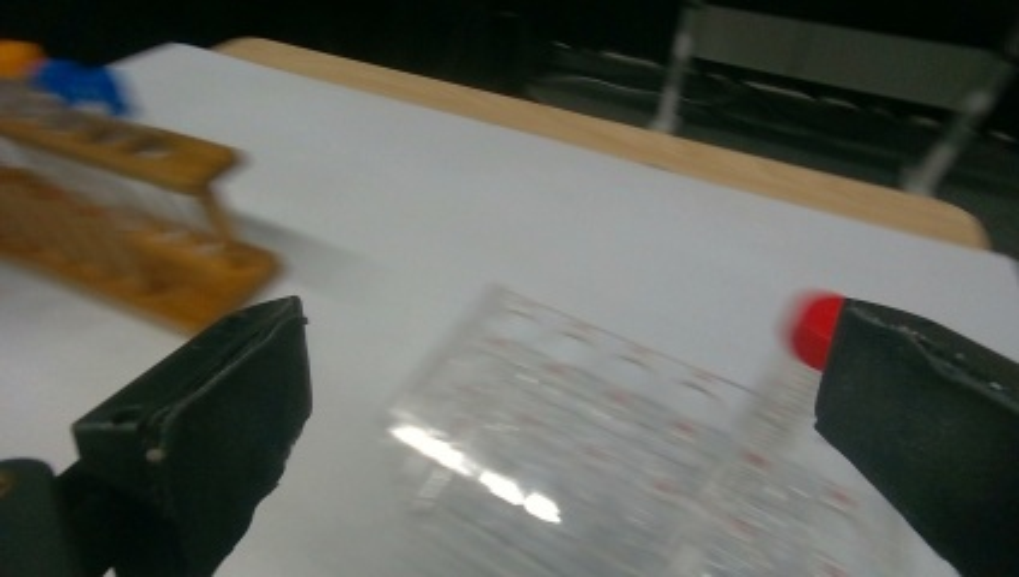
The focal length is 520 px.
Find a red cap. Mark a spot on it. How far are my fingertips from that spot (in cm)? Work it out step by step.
Where the fingertips would meet: pixel (550, 318), depth ≈ 11.2 cm
Red cap: pixel (811, 330), depth ≈ 13.1 cm
Forward = object depth − fingertip depth = 13.1 − 11.2 = 1.9 cm
Right of the fingertips ≈ 6.7 cm
Down from the fingertips ≈ 0.4 cm
Total distance = √(forward² + right² + down²) = √(1.9² + 6.7² + 0.4²) = 7.0 cm
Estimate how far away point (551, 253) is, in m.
0.34
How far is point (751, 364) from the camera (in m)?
0.28
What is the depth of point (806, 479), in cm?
22.3
